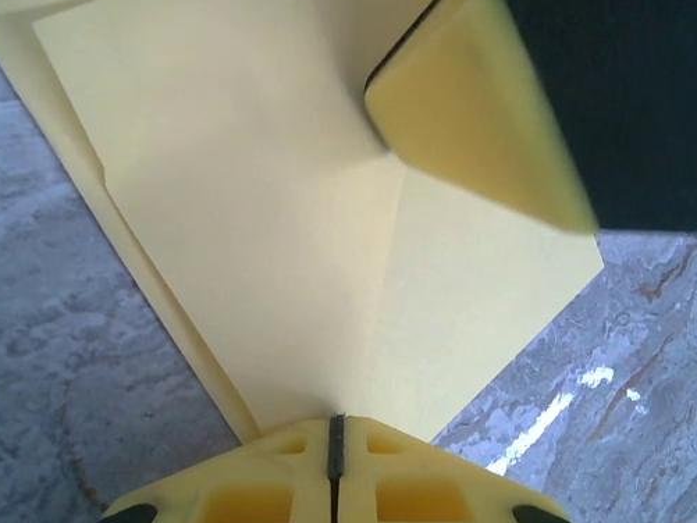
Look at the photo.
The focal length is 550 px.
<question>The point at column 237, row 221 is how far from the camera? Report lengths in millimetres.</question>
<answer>Roughly 85mm from the viewpoint.</answer>
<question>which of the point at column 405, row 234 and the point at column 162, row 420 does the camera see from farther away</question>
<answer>The point at column 405, row 234.</answer>
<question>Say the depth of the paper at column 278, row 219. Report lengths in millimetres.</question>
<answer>Close to 89mm.</answer>
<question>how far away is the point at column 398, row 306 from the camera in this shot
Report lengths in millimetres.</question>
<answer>103mm or so.</answer>
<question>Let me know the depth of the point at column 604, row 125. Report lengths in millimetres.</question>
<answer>About 62mm.</answer>
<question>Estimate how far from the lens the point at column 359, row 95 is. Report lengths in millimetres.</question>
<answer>Around 96mm.</answer>
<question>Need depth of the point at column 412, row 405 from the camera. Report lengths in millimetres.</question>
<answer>Estimated at 106mm.</answer>
